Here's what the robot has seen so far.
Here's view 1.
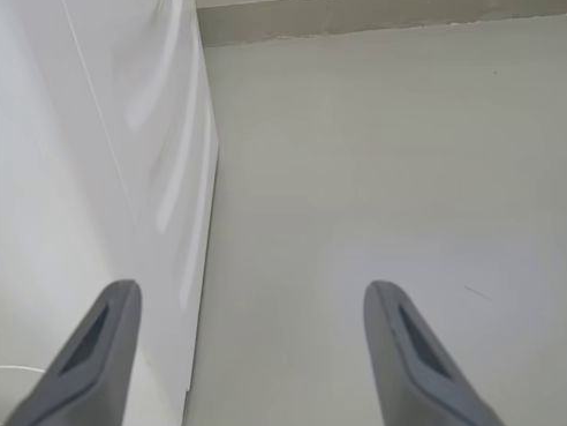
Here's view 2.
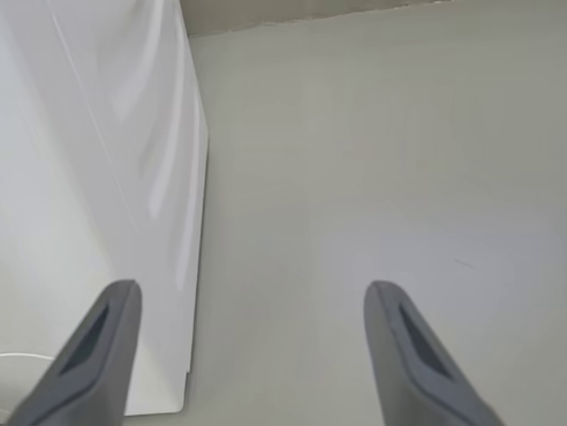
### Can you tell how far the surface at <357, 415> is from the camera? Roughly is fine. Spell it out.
forty-seven centimetres

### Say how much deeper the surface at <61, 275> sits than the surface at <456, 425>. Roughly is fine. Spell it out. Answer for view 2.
twenty-six centimetres

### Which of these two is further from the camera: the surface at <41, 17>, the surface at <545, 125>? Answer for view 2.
the surface at <545, 125>

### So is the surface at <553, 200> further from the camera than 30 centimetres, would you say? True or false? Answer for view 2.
true

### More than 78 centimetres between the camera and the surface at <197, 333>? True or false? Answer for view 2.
false

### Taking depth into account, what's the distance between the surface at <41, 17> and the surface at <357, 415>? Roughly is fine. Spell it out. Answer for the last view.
thirty-eight centimetres

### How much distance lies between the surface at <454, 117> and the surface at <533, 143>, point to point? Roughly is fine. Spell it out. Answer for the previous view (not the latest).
ten centimetres

